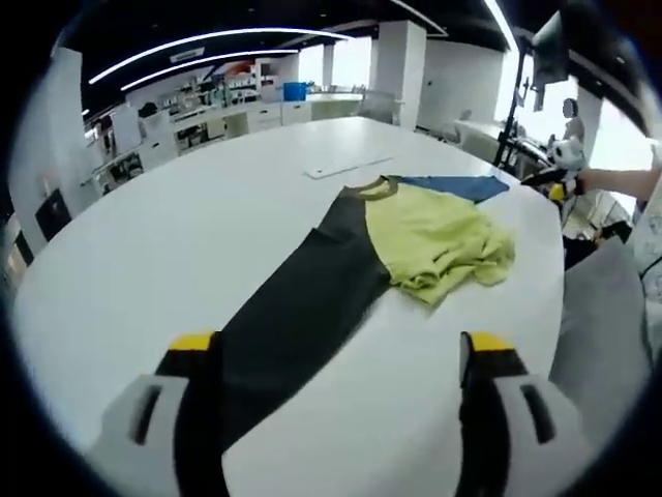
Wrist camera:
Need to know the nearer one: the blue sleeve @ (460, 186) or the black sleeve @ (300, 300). It looks like the black sleeve is nearer.
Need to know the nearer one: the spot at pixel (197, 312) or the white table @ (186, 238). It looks like the spot at pixel (197, 312) is nearer.
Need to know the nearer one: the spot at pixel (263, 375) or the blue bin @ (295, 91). It looks like the spot at pixel (263, 375) is nearer.
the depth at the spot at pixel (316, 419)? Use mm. Roughly 150 mm.
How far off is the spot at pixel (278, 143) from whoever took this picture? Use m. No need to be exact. Roughly 0.71 m.
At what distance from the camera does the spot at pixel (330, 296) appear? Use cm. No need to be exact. I'd estimate 25 cm.
